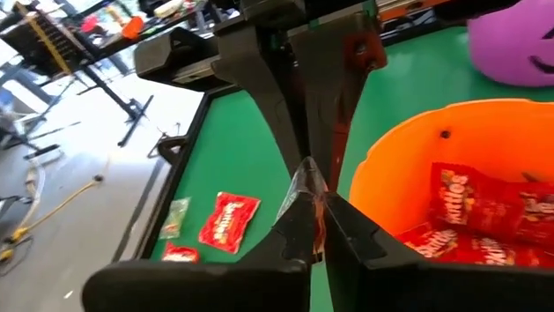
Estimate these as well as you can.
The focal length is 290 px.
- Along the viewing direction, how far away is point (149, 121)? (Unit: metres)
= 2.78
- I need the actual distance from point (10, 127) to point (149, 121), not the on-screen one. (Unit: metres)
= 2.07
- From this vantage point, how far off is point (61, 137)? (Unit: metres)
= 3.43
- By how much does the camera's distance to point (0, 152) exceed its distance to point (170, 184)? (Unit: metres)
= 3.39
- How far is point (0, 152) away from point (44, 104)? (Unit: metres)
= 0.97
- Estimate the camera's range to point (24, 161). (Unit: metres)
= 3.36
